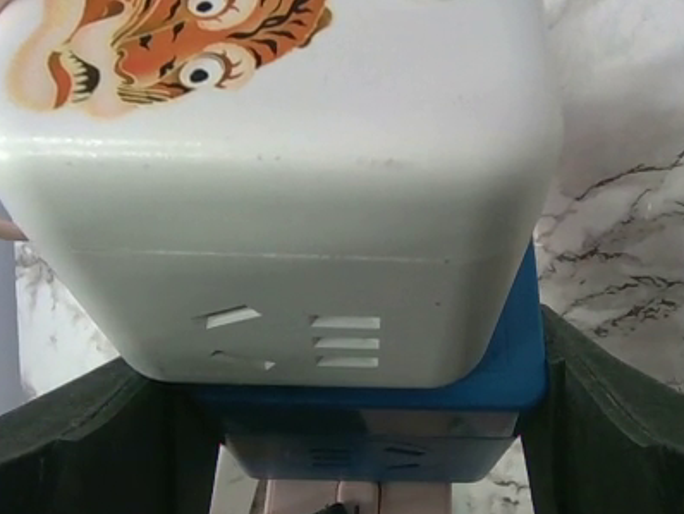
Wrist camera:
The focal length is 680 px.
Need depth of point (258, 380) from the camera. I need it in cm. 10.7
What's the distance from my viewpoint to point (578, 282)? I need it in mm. 228
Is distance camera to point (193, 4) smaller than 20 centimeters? yes
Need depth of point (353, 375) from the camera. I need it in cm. 10.5
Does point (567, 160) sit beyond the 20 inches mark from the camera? no
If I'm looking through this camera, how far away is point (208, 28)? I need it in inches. 2.8
